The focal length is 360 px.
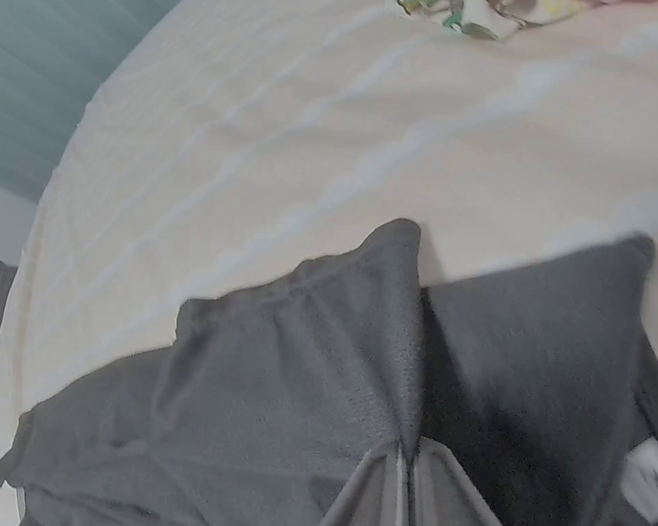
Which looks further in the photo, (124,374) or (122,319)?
(122,319)

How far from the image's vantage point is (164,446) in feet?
0.582

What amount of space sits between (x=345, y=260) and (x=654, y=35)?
175 mm

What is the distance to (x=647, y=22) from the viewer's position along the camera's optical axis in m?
0.103

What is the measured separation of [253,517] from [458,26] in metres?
0.260

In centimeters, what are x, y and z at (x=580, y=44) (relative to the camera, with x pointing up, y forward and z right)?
(10.2, 12.1, 11.1)

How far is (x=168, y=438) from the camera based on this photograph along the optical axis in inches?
6.96

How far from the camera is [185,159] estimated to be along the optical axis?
12.39 inches

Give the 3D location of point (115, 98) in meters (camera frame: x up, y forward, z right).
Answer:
(0.390, 0.780, -0.532)

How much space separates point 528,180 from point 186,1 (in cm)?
113.5

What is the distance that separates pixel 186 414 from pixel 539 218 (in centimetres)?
18.4

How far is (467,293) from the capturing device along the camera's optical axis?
11.5cm

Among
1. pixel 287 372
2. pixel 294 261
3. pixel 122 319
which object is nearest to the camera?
pixel 287 372

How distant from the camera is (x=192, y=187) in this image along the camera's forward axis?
0.929ft

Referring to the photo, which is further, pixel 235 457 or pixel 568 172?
pixel 235 457

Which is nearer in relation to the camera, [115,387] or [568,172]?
[568,172]

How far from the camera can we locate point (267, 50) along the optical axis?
0.310m

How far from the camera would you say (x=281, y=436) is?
13.5cm

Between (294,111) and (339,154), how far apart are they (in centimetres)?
7.1

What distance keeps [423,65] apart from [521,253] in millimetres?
124

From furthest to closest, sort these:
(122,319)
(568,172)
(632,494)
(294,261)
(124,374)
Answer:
1. (122,319)
2. (124,374)
3. (294,261)
4. (568,172)
5. (632,494)

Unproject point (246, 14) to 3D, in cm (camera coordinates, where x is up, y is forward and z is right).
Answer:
(32.2, 41.3, -12.0)

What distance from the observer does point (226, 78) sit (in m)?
0.340
